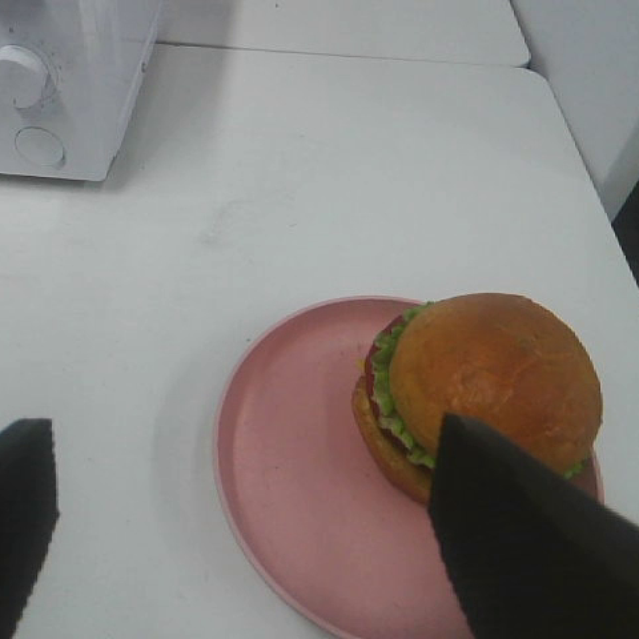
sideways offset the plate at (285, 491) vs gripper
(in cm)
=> right by 2.7 centimetres
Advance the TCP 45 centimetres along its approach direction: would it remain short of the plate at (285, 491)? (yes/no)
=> no
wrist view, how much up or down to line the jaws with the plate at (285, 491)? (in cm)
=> down by 16.2 centimetres
